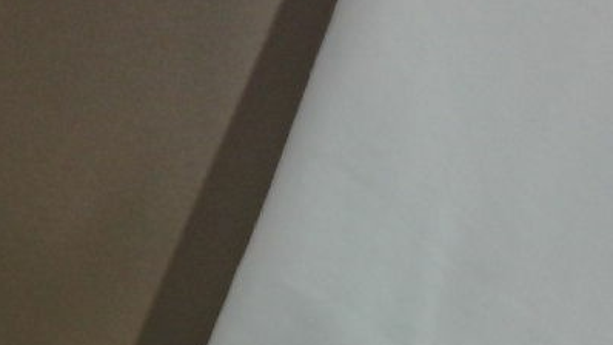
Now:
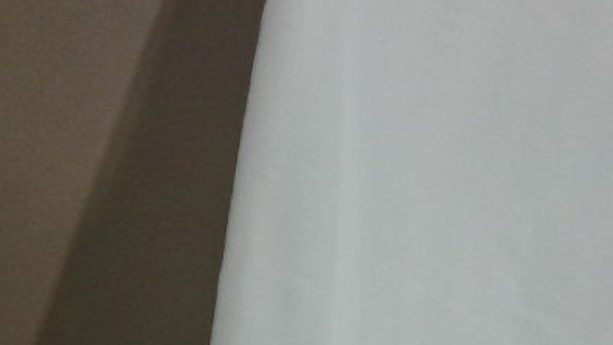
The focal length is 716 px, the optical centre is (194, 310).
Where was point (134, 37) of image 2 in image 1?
[217, 115]
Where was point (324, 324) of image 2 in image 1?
out of view
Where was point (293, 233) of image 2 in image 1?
[384, 332]
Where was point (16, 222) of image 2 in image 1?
[81, 328]
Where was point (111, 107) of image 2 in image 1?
[190, 194]
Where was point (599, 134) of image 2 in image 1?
out of view
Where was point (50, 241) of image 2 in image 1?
out of view
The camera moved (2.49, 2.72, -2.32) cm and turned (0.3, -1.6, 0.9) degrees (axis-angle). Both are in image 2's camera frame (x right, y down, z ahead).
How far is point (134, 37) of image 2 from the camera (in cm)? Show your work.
In image 1: (217, 115)
Lens distortion: small
Corrected for the turn = (217, 115) rotated by (-0.3, 1.6, -0.9) degrees = (234, 118)
Shift in x = 234 - 134 = 100 px
Pixels from centre = 234 - 194 = 40 px
Depth = (focal length * move right - pixels from centre * move ahead) / shift = (716 * 2.49 - 40 * (-2.32)) / 100 = (1782.84 - (-92.8)) / 100 = 1875.64 / 100 = 18.8 cm
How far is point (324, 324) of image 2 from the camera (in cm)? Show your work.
In image 1: out of view, so can't triangulate
Depth: about 20.7 cm
